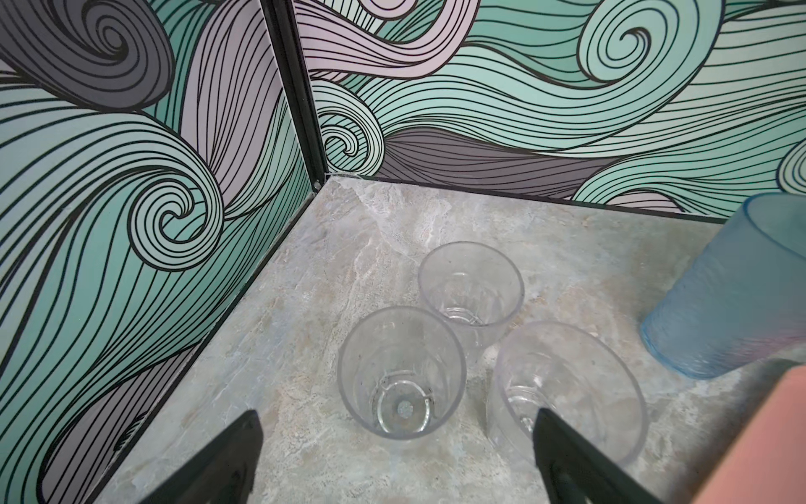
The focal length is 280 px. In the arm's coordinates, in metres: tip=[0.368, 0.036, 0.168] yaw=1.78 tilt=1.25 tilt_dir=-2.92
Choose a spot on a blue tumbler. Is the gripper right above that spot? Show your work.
Blue tumbler: at (728, 316)
Spot straight below the gripper: (405, 494)
Gap right in the picture ≈ 0.244 m
Gap up in the picture ≈ 0.089 m
Picture right, in the arm's axes = (cos(yaw), sin(yaw)) = (cos(1.78), sin(1.78)) = (-0.208, 0.978)
Picture up, in the arm's axes = (-sin(yaw), cos(yaw)) = (-0.978, -0.208)
Move = gap right * picture right + gap up * picture up = 0.244 * (-0.208, 0.978) + 0.089 * (-0.978, -0.208) = (-0.138, 0.220) m
Goal = tip + move = (0.368, 0.036) + (-0.138, 0.220) = (0.230, 0.256) m
Distance to move = sqrt((-0.138)^2 + 0.220^2) = 0.260 m
Lined up (within 0.02 m)? 0.260 >= 0.02, so no
